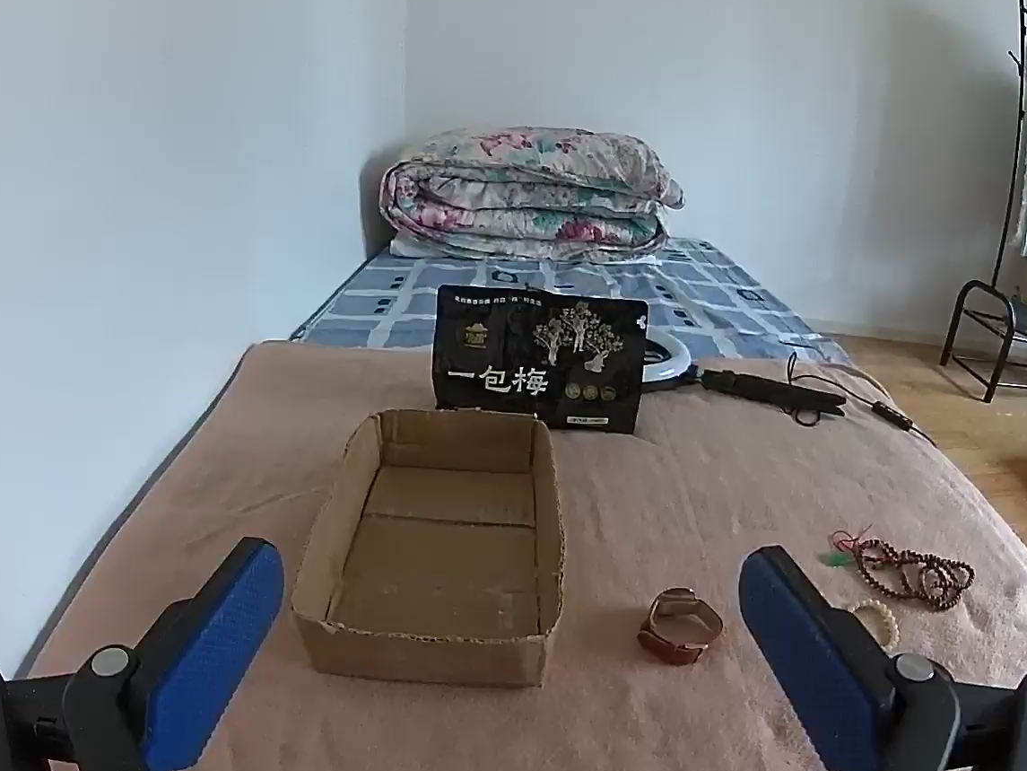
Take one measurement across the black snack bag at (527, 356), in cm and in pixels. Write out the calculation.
Actual size ≈ 23.5 cm
Opposite edges: (433, 348), (643, 366)
Apparent size = sqrt((643 - 433)^2 + (366 - 348)^2) = 211 px
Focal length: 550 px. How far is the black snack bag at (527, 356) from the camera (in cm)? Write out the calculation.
Distance from the camera = focal length * actual size / apparent size = 550 * 23.5 / 211 = 61.3 cm
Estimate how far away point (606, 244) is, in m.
1.347
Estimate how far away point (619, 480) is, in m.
0.543
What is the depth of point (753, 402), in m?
0.705
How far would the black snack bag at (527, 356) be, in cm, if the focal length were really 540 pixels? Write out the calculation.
Distance from the camera = focal length * actual size / apparent size = 540 * 23.5 / 211 = 60.1 cm
